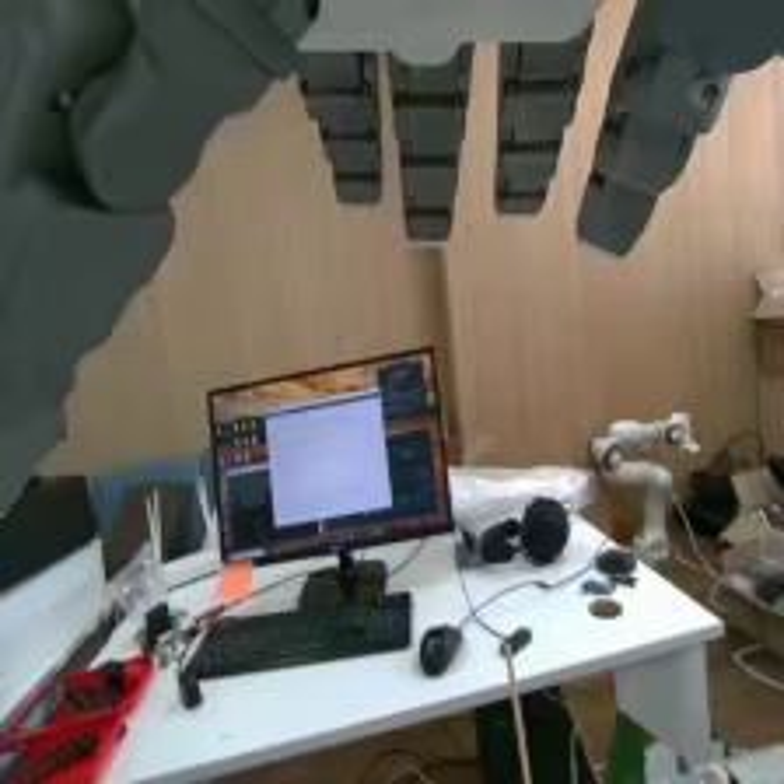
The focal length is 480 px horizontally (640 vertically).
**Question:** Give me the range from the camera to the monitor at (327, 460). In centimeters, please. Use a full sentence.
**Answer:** The monitor at (327, 460) sits 107.7 cm from the camera.

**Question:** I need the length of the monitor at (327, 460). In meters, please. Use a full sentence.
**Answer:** End to end, the monitor at (327, 460) spans about 0.511 m.

